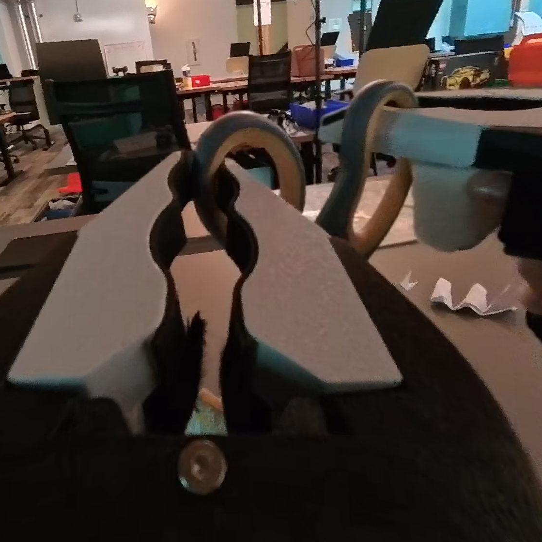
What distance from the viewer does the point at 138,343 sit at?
2.76 inches

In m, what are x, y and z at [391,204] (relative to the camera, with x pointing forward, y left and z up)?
(0.177, -0.051, 0.031)

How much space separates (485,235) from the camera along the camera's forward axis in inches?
6.75

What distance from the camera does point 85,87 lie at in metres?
1.070

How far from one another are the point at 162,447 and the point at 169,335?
0.021 meters

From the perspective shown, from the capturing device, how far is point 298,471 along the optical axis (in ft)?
0.186

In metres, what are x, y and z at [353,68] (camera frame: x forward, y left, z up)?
(4.096, -0.886, 2.218)

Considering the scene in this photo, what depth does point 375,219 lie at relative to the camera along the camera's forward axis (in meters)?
0.179

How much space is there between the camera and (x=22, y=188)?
3504mm

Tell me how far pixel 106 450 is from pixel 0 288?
46.4 centimetres

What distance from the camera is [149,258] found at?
0.086 meters

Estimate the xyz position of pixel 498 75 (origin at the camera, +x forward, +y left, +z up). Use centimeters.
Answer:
(210.0, -116.5, 104.0)

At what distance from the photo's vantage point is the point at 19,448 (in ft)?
0.182

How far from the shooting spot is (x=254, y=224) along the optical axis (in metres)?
0.100
